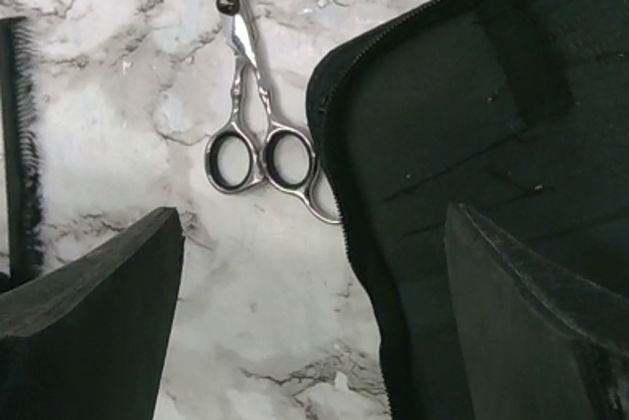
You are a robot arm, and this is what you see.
Compared with the fingertips, the plain scissors sits off to the side by 1.4 in to the left.
Along the gripper's pointing direction, the plain scissors lies ahead of the fingertips by 4.8 in.
